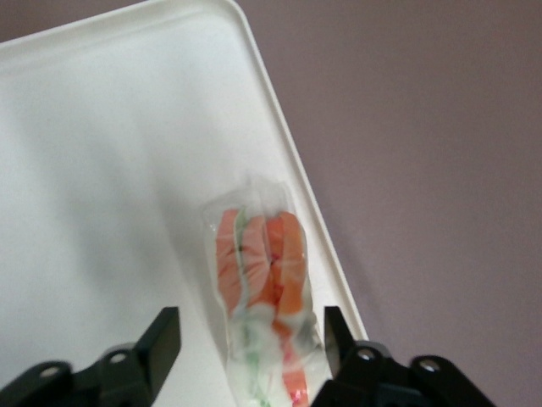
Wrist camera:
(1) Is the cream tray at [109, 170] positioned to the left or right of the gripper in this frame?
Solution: left
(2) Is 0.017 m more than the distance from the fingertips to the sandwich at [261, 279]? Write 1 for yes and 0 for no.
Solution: 0
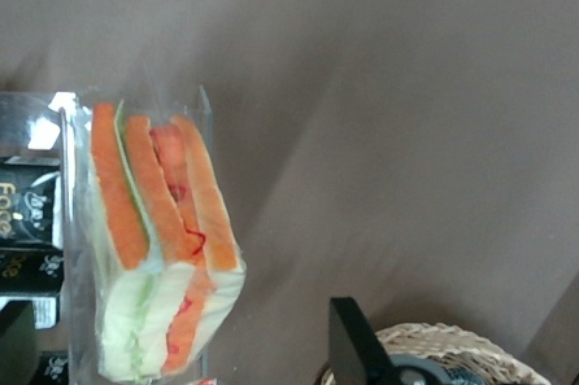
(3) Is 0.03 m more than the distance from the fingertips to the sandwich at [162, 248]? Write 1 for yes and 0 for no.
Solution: 1
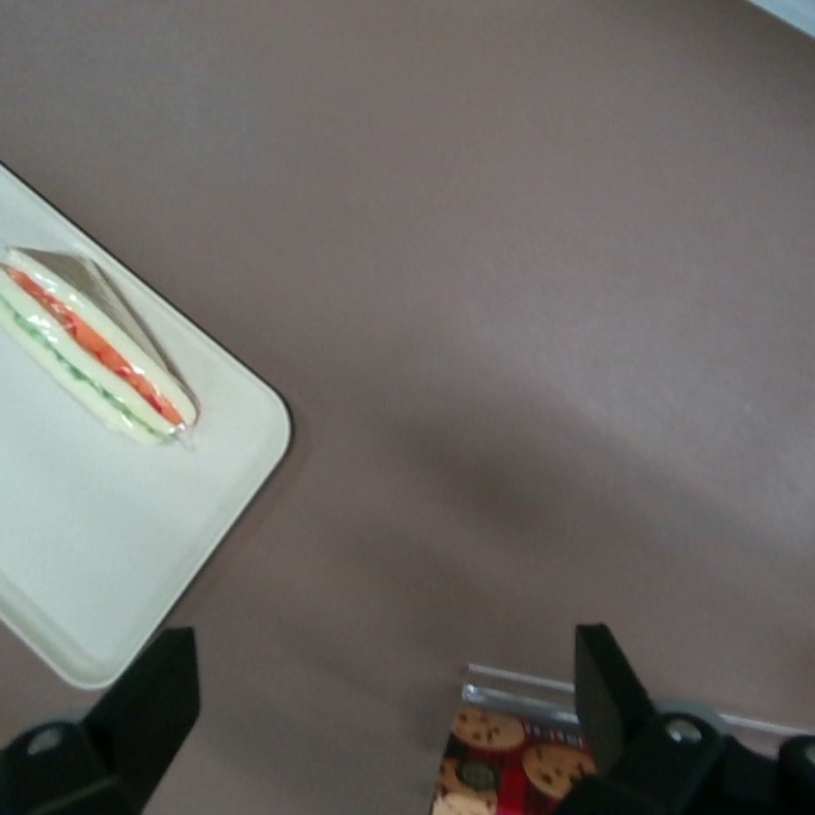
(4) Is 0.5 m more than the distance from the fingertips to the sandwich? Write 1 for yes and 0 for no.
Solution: 1
